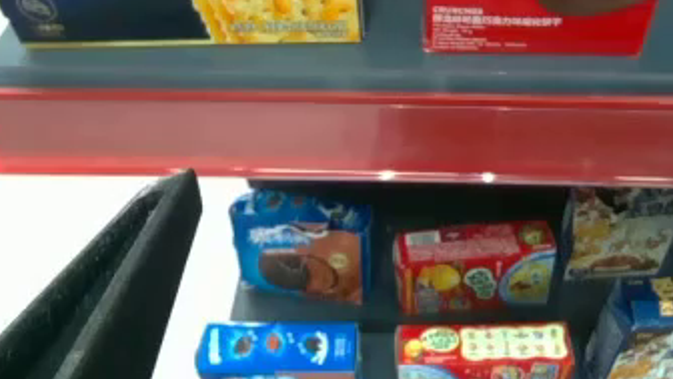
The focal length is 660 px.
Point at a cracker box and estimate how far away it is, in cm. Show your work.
Position in the image: (497, 365)
Edge pixels: (399, 365), (571, 365)
Size in pixels = 571 - 399 = 172 px
Real size ≈ 14.5 cm
Depth = focal length × real size / size in pixels = 660 × 14.5 / 172 = 55.6 cm
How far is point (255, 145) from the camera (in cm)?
29.4
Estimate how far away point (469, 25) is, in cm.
28.0
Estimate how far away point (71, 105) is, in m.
0.29
